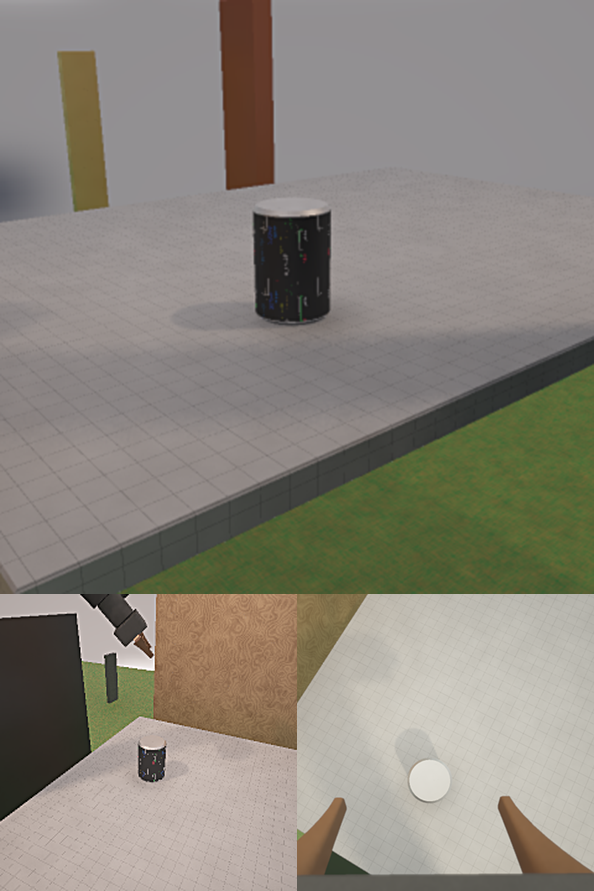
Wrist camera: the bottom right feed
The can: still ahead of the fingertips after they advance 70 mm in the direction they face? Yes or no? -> yes
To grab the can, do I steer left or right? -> right
